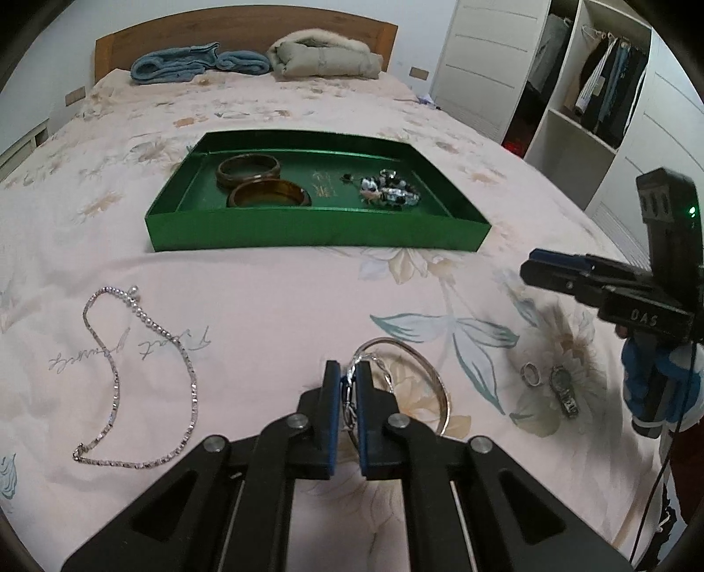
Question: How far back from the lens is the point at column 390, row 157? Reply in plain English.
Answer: Maybe 370 mm.

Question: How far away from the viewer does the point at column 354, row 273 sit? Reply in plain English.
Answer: Approximately 195 mm.

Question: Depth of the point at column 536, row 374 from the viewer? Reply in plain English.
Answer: 169 mm.

